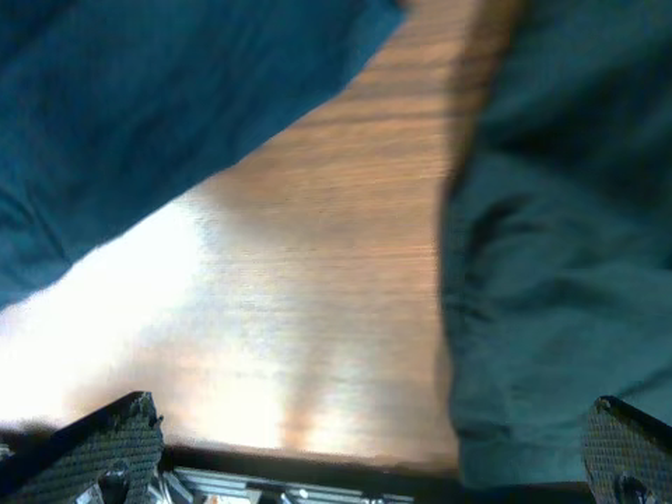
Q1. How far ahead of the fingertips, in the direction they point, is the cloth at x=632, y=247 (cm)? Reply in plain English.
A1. Counting only the direction the gripper points, the cloth at x=632, y=247 is ahead of the jaw tips by 8 centimetres.

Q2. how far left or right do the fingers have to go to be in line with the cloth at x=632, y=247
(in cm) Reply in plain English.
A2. The horizontal offset in the image from the tool tip to the cloth at x=632, y=247 is 10 centimetres right.

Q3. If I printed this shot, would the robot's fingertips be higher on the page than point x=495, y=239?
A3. No.

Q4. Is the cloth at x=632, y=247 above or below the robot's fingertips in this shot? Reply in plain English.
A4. In the shot, the cloth at x=632, y=247 is above the robot's fingertips.

